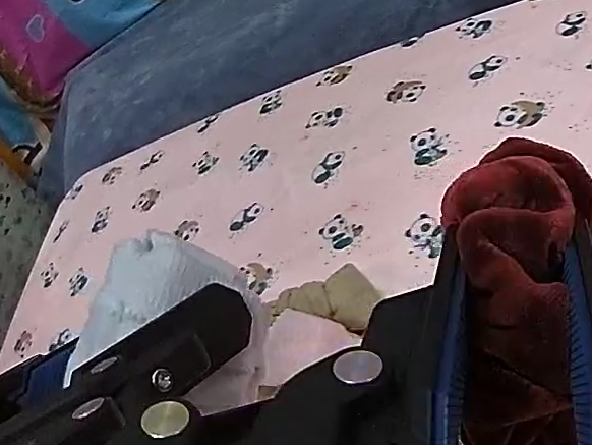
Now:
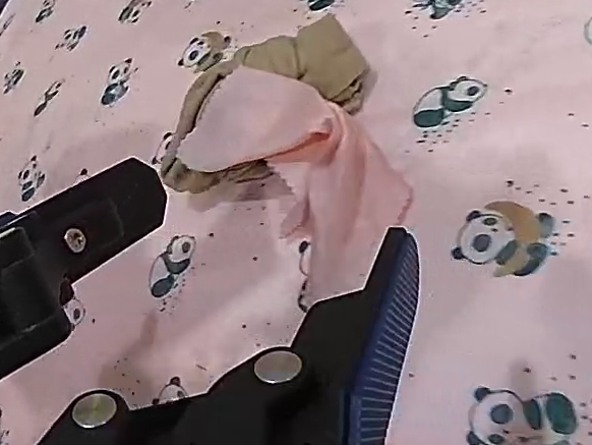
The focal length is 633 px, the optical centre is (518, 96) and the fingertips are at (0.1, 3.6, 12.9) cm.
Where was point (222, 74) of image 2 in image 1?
[273, 315]
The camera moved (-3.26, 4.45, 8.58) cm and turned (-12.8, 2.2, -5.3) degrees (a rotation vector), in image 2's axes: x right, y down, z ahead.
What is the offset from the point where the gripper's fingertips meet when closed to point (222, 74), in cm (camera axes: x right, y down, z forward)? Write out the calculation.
Same point in image 1: (273, 315)
Lens distortion: too large to triangulate
Depth: about 25.2 cm
Right of the camera: about -12.8 cm
Down from the camera: about -0.9 cm
Offset = (right, down, depth) - fingertips = (-12.8, -0.9, 25.2) - (0.1, 3.6, 12.9) = (-12.9, -4.5, 12.3) cm
Is that point where the fingertips would close? no
